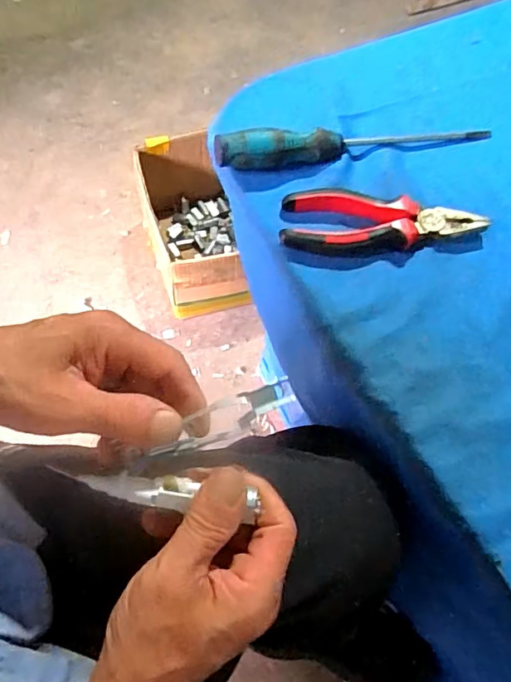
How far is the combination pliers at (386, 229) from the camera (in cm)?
41.8
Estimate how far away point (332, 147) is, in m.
0.433
